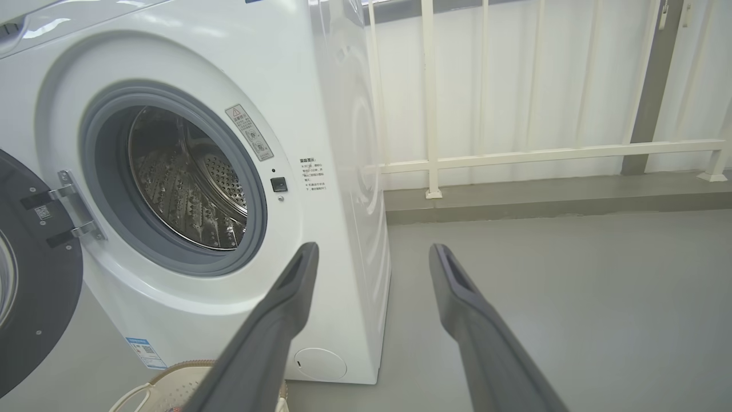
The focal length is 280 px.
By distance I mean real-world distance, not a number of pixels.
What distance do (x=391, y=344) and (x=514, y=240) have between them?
0.622 m

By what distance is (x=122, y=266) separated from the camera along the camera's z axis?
1.773 feet

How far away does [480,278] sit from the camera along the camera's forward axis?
0.852 meters

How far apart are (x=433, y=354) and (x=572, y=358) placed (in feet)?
0.937

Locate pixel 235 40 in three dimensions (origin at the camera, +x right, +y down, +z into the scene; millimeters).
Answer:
(-149, -195, 324)

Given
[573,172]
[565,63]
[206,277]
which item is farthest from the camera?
[573,172]

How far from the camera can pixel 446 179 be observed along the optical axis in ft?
4.411

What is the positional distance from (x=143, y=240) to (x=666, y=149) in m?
1.654

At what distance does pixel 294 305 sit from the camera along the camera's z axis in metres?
0.079

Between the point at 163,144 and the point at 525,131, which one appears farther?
the point at 525,131

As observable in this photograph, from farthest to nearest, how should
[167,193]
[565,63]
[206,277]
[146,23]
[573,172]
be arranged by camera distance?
[573,172] → [565,63] → [167,193] → [206,277] → [146,23]

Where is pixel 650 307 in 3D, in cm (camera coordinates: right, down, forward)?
(69.8, 24.4, 65.3)

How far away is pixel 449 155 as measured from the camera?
48.72 inches

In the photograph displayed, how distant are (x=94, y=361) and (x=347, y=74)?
3.291ft

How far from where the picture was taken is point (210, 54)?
0.335 meters

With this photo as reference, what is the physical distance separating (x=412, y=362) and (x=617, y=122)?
1.184 metres

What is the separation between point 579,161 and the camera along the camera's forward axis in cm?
119.2

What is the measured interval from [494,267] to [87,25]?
1038 mm

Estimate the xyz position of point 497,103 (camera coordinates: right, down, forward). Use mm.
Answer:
(533, -412, 1111)

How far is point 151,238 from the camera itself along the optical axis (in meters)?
0.525

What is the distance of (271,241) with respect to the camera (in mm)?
465

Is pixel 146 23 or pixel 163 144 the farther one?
pixel 163 144

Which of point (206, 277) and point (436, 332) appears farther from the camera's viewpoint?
point (436, 332)
